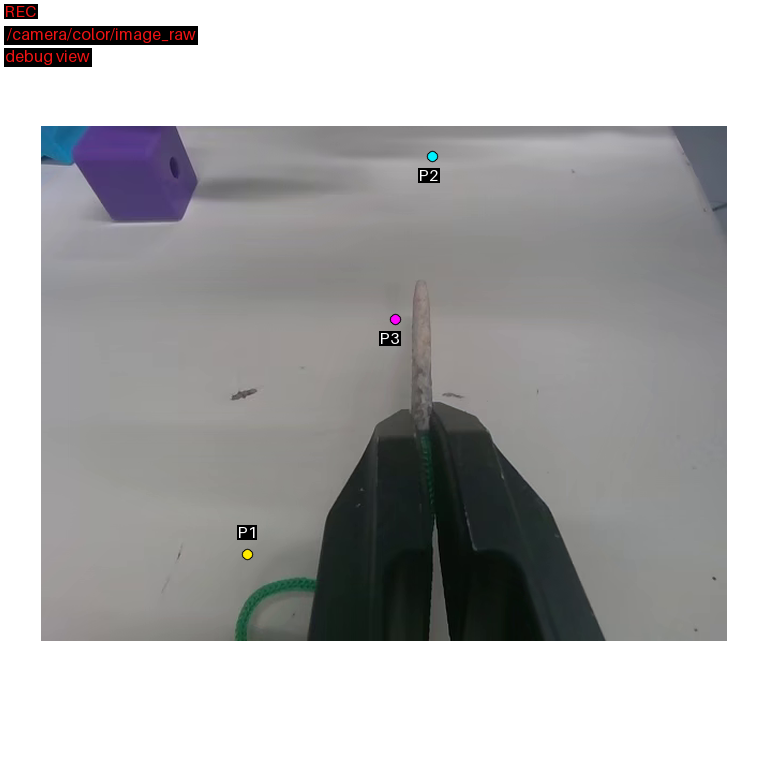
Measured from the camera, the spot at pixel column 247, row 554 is 9.7 cm away.
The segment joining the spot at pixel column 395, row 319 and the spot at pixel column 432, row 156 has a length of 9.7 cm.
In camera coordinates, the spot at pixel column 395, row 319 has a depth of 13.3 cm.
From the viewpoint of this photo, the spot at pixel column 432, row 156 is 18.5 cm away.
